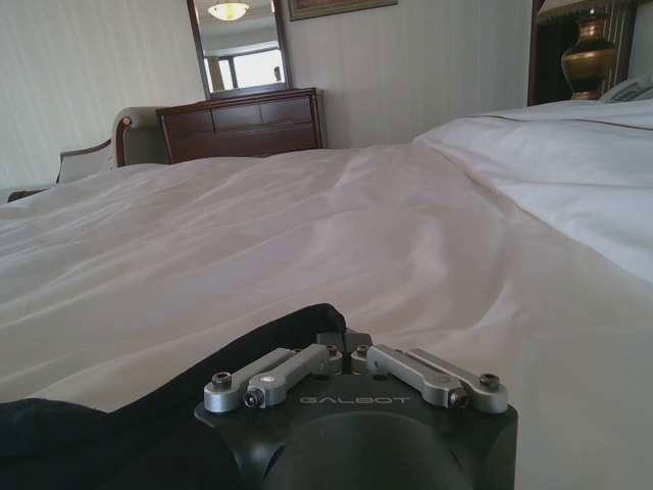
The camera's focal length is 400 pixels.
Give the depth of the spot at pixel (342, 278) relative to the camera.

35.3cm

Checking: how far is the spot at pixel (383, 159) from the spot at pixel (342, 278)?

52.0cm

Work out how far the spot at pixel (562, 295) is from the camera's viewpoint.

28.2cm

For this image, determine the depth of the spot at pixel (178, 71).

312.3cm

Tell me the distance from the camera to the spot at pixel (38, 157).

345.8cm

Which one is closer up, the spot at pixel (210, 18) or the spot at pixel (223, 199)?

The spot at pixel (223, 199)

